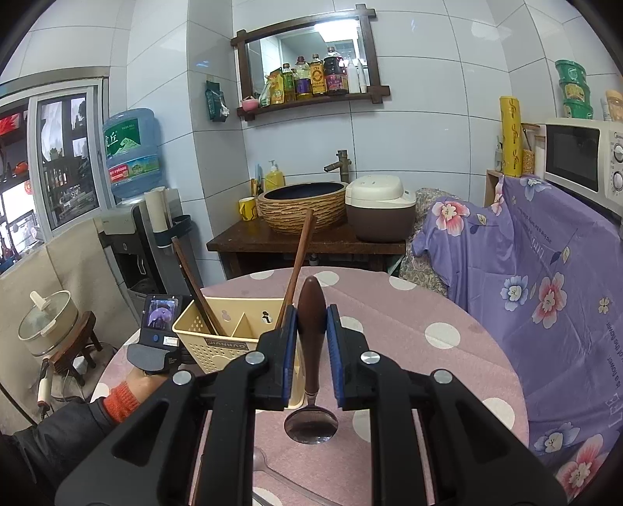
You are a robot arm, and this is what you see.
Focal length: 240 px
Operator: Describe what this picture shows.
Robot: A gripper holds a wooden-handled spoon over a round table with a polka-dot tablecloth in a white-tiled room, with a cream utensil basket on the table and household items around it.
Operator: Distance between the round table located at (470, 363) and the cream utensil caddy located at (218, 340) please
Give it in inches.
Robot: 14.9 inches
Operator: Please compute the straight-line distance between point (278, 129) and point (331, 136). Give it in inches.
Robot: 11.1 inches
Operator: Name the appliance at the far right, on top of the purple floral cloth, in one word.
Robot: Microwave
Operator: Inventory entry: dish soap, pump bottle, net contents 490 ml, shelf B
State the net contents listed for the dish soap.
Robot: 490 ml
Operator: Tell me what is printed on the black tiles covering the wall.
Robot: The wall tiles are white or pale grey, not black.
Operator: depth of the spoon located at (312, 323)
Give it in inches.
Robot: 4.4 inches
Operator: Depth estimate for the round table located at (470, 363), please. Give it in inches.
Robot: 11.7 inches
